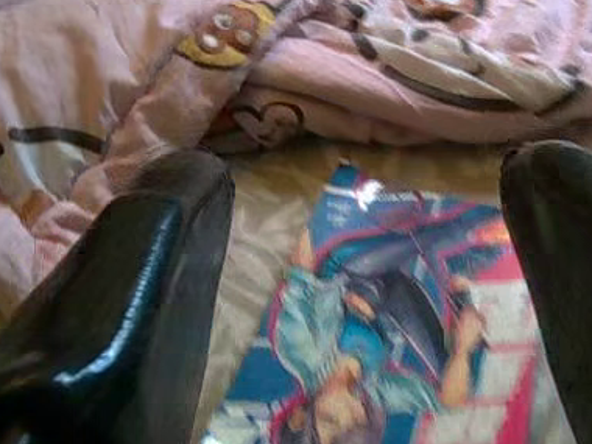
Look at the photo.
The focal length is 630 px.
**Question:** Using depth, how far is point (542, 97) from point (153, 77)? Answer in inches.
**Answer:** 9.5

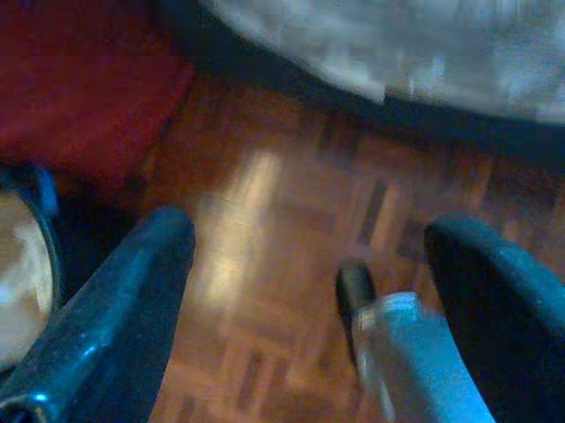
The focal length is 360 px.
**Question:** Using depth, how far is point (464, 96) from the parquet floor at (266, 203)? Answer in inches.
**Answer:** 14.3

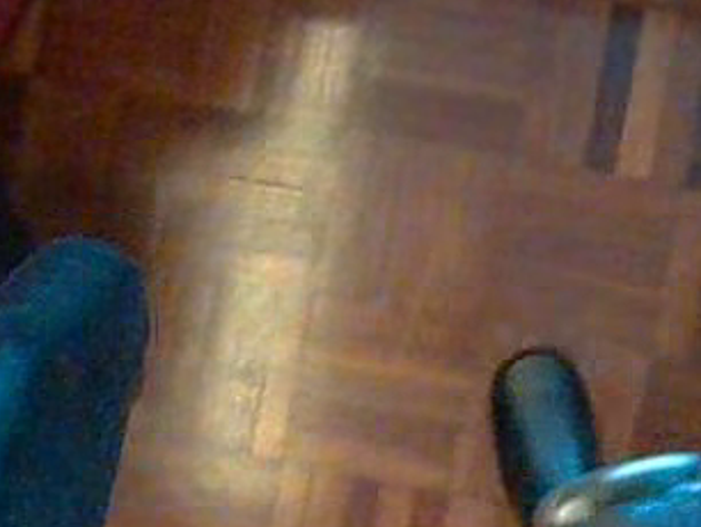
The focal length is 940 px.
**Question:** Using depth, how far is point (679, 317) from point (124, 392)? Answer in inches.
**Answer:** 23.3

